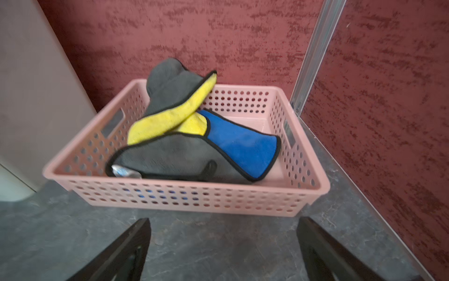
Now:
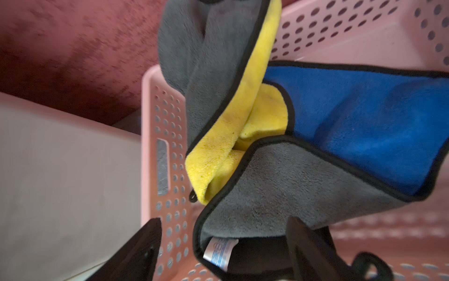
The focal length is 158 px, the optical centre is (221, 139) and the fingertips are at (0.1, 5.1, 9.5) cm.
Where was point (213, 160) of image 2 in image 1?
[151, 128]
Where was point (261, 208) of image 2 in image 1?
[168, 159]
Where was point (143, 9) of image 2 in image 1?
[153, 56]
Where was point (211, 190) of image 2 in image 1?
[142, 140]
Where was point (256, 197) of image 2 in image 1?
[169, 153]
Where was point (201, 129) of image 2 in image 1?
[153, 112]
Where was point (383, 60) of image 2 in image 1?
[257, 128]
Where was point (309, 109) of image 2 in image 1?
[219, 135]
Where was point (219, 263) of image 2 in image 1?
[121, 173]
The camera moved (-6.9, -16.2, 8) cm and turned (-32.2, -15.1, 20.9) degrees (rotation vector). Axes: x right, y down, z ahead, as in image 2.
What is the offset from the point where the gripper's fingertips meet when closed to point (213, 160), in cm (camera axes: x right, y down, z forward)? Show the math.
Match in image 1: (151, 128)
Lens distortion: small
With the camera's turn undone = (151, 128) rotated by (32.2, 15.1, -20.9) degrees = (173, 55)
Shift in y = 55 - 160 = -105 px
Pixels from centre = 55 - 139 = -84 px
Depth = (focal length · move down - pixels from centre · move ahead) / shift = (158 · (-16.2) - (-84) · 8) / (-105) = (-2559.6 - (-672)) / (-105) = -1887.6 / (-105) = 18.0 cm
Right of the camera = (x - centre x) · depth / focal length = (213 - 221) · 18.0 / 158 = -0.9 cm
Down from the camera = (y - centre y) · depth / focal length = (160 - 139) · 18.0 / 158 = 2.4 cm
Offset = (right, down, depth) - fingertips = (-0.9, 2.4, 18.0) - (0.1, 5.1, 9.5) = (-1.0, -2.7, 8.5) cm
Between the fingers? no
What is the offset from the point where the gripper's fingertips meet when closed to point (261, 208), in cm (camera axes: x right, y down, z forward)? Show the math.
Match in image 1: (168, 159)
Lens distortion: small
With the camera's turn undone = (168, 159) rotated by (32.2, 15.1, -20.9) degrees = (204, 79)
Shift in y = 79 - 208 = -129 px
Pixels from centre = 79 - 139 = -60 px
Depth = (focal length · move down - pixels from centre · move ahead) / shift = (158 · (-16.2) - (-60) · 8) / (-129) = (-2559.6 - (-480)) / (-129) = -2079.6 / (-129) = 16.1 cm
Right of the camera ≈ 4.0 cm
Down from the camera ≈ 6.6 cm
Offset = (right, down, depth) - fingertips = (4.0, 6.6, 16.1) - (0.1, 5.1, 9.5) = (3.9, 1.5, 6.6) cm
Between the fingers? no
